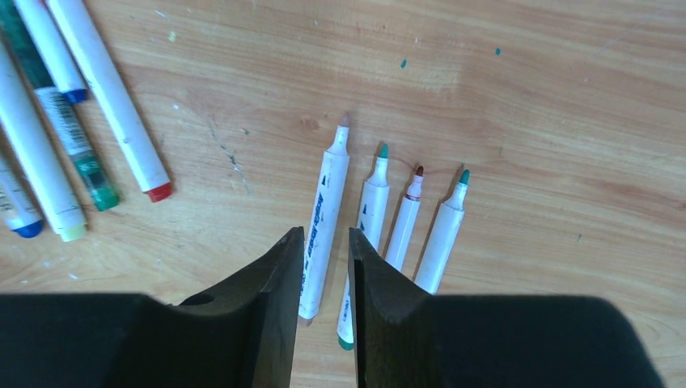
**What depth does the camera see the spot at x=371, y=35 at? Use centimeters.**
Roughly 16.1 cm

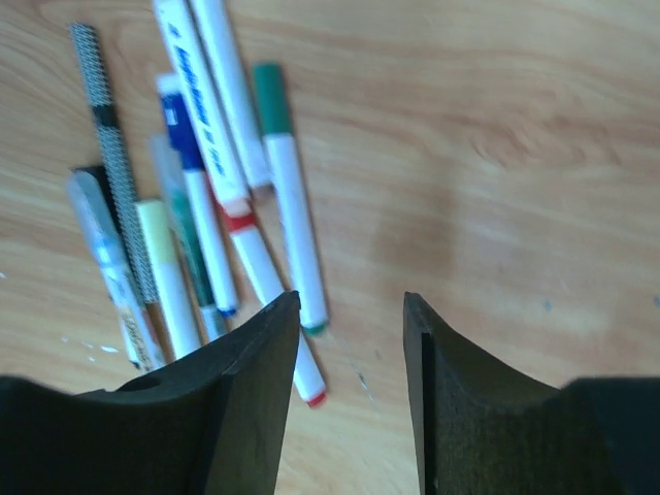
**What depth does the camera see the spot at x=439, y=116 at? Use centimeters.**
Roughly 18.4 cm

